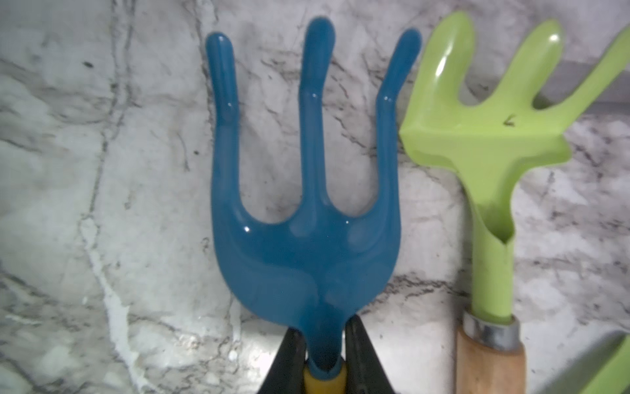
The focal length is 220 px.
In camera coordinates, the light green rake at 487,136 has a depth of 80mm.
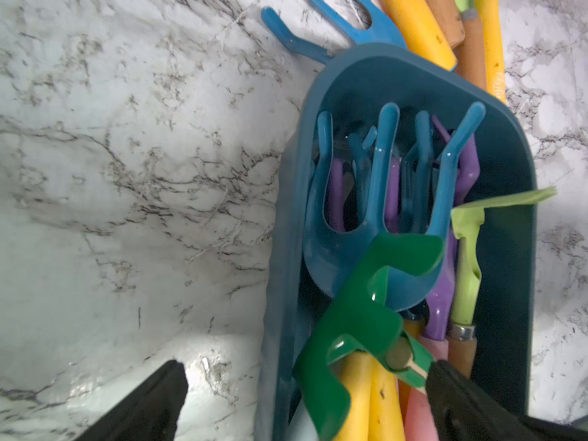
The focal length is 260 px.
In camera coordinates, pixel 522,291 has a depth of 148mm.
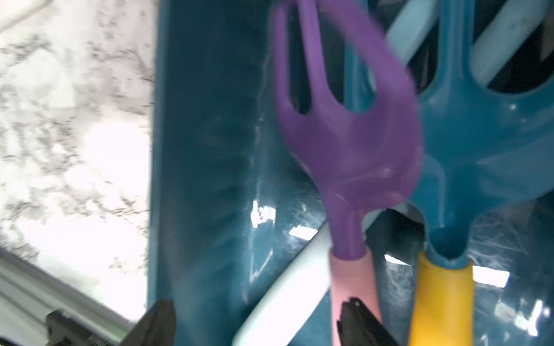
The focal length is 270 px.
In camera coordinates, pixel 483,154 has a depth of 96mm.
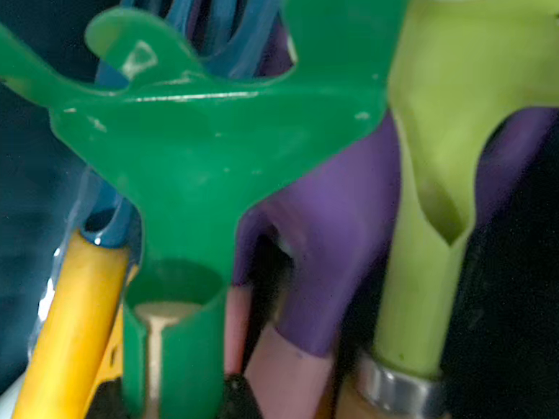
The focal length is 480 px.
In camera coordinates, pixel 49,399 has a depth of 131mm.
